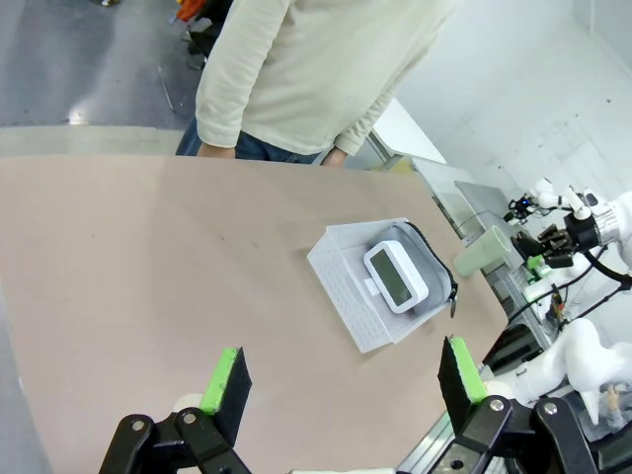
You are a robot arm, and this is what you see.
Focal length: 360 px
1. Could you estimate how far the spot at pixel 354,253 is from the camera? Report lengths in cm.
roughly 70.8 centimeters
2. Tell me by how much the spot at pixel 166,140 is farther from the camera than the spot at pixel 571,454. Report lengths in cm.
roughly 172.5 centimeters
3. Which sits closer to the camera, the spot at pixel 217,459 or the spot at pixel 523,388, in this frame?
the spot at pixel 217,459
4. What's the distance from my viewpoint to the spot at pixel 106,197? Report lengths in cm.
roughly 43.2 centimeters
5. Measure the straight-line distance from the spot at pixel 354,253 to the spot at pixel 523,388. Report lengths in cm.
roughly 67.3 centimeters
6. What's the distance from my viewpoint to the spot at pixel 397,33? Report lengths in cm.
roughly 61.2 centimeters
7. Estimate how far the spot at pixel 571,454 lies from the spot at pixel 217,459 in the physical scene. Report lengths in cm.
roughly 9.2 centimeters
